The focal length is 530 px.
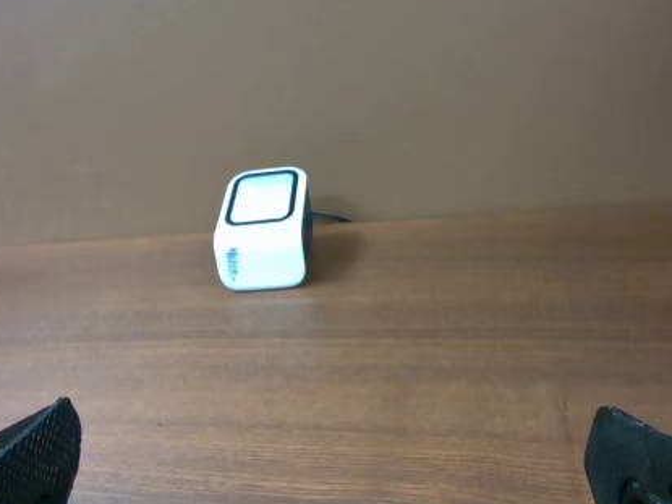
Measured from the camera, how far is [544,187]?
1.918 feet

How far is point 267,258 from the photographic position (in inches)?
20.04

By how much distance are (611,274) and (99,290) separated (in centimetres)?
51.6

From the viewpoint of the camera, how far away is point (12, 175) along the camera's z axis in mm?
691

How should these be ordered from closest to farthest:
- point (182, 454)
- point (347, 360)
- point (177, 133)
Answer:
point (182, 454)
point (347, 360)
point (177, 133)

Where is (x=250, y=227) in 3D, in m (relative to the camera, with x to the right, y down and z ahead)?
(-0.084, -0.024, 0.514)

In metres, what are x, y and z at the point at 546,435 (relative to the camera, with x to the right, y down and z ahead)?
(0.127, 0.111, 0.320)

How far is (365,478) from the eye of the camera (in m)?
0.312

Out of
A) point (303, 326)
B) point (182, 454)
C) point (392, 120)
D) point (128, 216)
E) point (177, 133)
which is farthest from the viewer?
point (128, 216)

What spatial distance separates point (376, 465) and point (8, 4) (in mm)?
624

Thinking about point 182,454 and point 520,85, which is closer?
point 182,454

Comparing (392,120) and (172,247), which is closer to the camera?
(392,120)

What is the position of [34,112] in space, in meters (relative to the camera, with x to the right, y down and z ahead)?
(-0.373, -0.173, 0.640)

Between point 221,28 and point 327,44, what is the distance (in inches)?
4.63

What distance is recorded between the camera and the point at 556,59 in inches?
20.47

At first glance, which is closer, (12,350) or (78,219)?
(12,350)

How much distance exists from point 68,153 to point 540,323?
58.6 cm

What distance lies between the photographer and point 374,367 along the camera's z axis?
1.311 ft

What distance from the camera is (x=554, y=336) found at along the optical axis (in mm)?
400

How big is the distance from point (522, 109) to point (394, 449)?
385 mm

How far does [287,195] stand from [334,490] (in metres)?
0.308

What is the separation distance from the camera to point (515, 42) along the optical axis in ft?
1.700

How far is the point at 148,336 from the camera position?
482 mm
